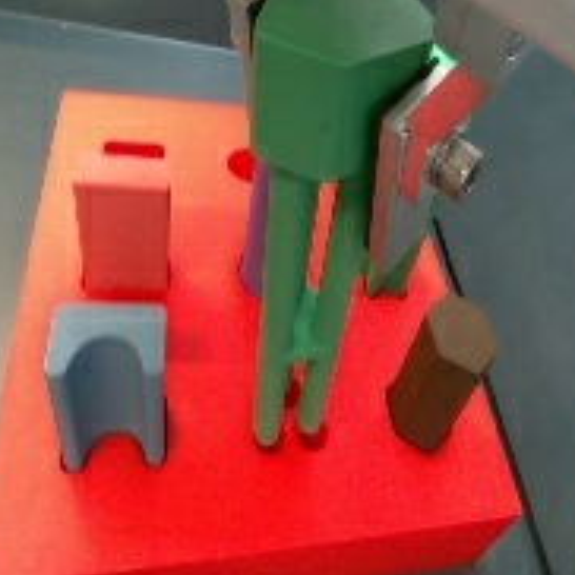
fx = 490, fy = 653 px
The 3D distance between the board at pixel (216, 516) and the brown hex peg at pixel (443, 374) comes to 0.103 metres.
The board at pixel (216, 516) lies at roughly 0.201 metres from the camera.
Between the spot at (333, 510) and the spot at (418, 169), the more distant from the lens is the spot at (333, 510).
